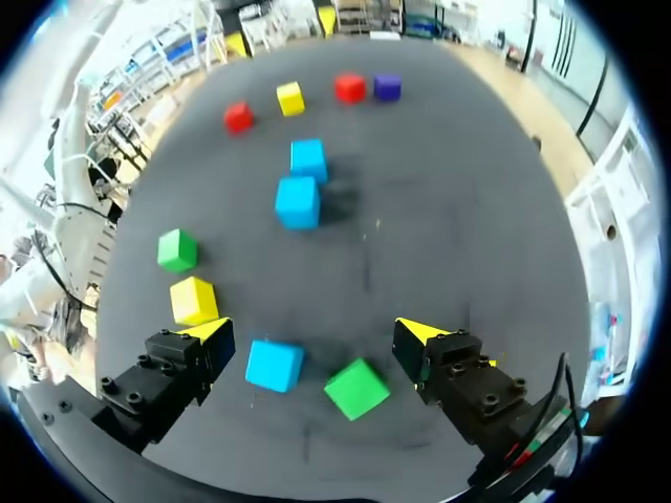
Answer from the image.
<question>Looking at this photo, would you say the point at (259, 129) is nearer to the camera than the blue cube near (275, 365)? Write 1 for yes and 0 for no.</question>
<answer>0</answer>
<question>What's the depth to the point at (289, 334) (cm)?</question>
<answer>16.1cm from the camera.</answer>
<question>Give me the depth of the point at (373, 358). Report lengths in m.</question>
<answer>Somewhere near 0.145m.</answer>
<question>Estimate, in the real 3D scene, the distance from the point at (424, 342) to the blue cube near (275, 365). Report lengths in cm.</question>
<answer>About 9.7cm apart.</answer>
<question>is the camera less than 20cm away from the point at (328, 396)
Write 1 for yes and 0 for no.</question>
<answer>1</answer>
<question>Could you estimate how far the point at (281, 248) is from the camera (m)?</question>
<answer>It's about 0.190m away.</answer>
